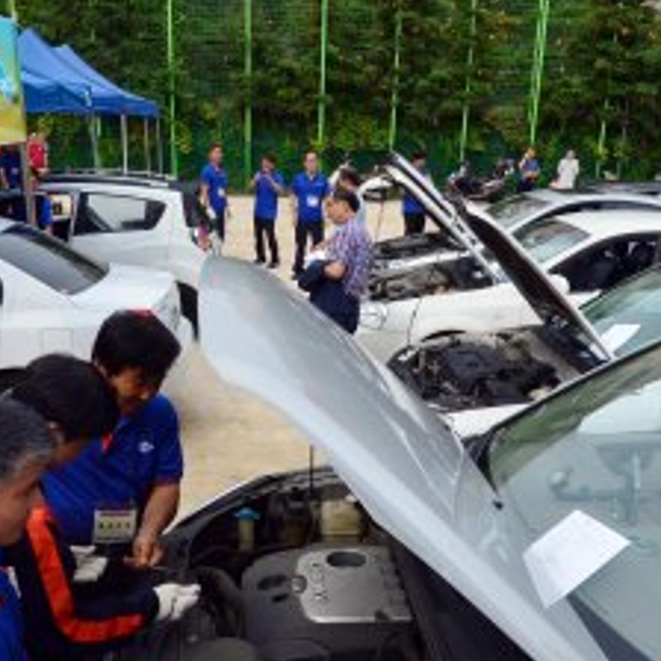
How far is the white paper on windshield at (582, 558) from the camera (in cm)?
211.1
